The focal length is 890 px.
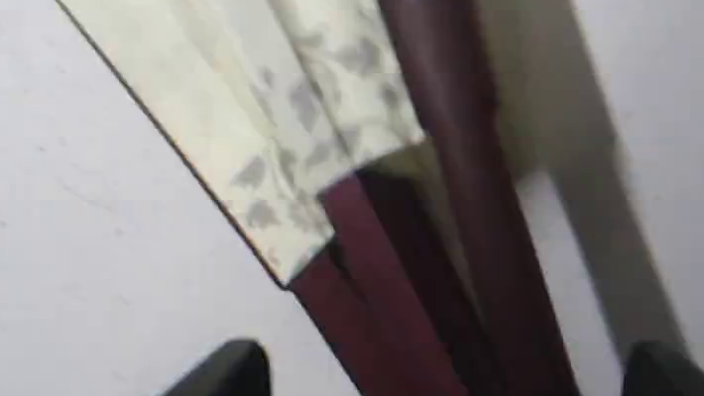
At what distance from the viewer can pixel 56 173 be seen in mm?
208

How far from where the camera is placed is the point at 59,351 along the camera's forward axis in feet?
0.668

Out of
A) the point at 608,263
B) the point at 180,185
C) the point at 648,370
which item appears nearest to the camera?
the point at 648,370

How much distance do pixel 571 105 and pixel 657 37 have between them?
17 mm

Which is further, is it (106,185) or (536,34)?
(106,185)

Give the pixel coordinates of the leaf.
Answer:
(238, 80)

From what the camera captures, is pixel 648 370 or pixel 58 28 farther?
pixel 58 28

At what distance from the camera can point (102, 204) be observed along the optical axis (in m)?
0.200

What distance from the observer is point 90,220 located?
202 mm

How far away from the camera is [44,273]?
20.8cm

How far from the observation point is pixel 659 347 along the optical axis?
4.38 inches

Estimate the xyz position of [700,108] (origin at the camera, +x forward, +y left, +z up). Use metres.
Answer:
(0.135, -0.054, 0.014)

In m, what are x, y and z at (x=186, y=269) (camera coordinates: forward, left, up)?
(0.187, 0.033, -0.015)

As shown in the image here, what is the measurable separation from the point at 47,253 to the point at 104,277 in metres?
0.018

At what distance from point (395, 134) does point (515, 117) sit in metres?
0.044

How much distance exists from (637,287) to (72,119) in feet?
0.430

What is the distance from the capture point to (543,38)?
0.491 feet

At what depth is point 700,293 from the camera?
0.133 meters
